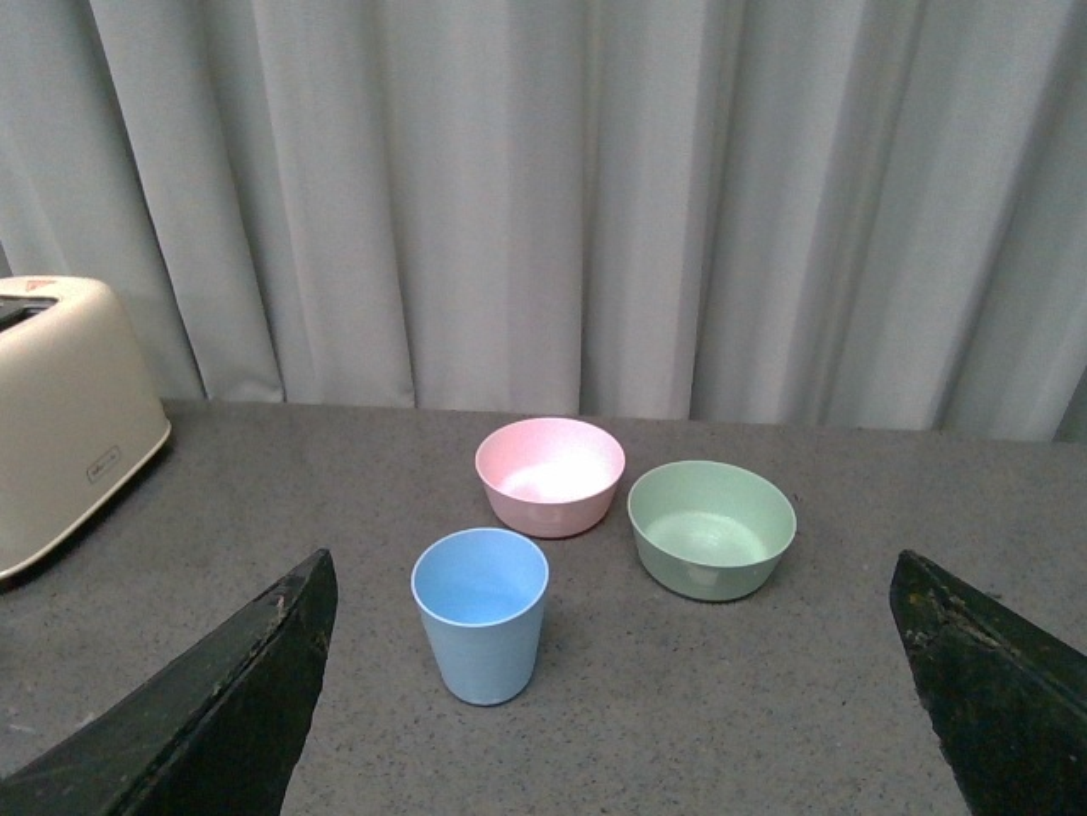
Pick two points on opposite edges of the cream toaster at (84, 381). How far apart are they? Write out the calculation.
Real span ≈ 19.5 cm
Edge pixels: (84, 279), (84, 519)
Span in pixels = 519 - 279 = 240 px
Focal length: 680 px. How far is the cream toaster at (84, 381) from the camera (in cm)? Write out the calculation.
Depth = focal length * real span / span in pixels = 680 * 19.5 / 240 = 55.2 cm
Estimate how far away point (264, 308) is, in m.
0.67
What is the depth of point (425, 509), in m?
0.56
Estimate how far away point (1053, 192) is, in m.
0.58
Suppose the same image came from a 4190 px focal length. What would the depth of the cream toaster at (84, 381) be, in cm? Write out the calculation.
Depth = focal length * real span / span in pixels = 4190 * 19.5 / 240 = 340.4 cm
